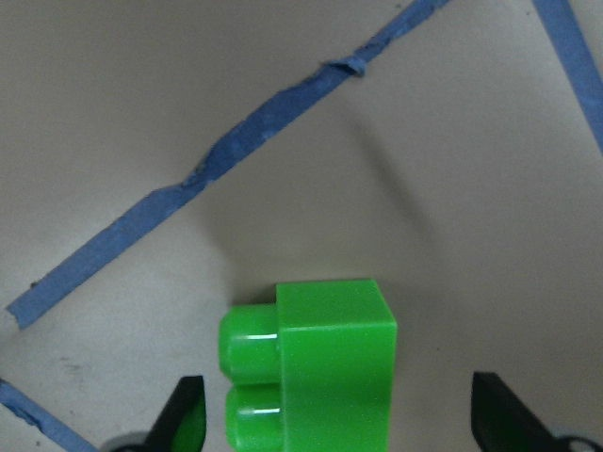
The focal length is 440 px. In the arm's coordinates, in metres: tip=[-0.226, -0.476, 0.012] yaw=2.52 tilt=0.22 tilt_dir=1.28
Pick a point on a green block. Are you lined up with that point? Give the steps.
Green block: pixel (311, 368)
Spot straight below the gripper: (336, 386)
Offset right in the picture ≈ -0.011 m
Offset up in the picture ≈ 0.018 m
Picture right, in the arm's axes = (cos(yaw), sin(yaw)) = (cos(2.52), sin(2.52)) = (-0.813, 0.582)
Picture up, in the arm's axes = (-sin(yaw), cos(yaw)) = (-0.582, -0.813)
Move = offset right * picture right + offset up * picture up = -0.011 * (-0.813, 0.582) + 0.018 * (-0.582, -0.813) = (-0.002, -0.021) m
Target = tip + move = (-0.226, -0.476) + (-0.002, -0.021) = (-0.228, -0.497) m
Length of the move = sqrt((-0.002)^2 + (-0.021)^2) = 0.021 m
Lined up (within 0.02 m)? 0.021 >= 0.02, so no
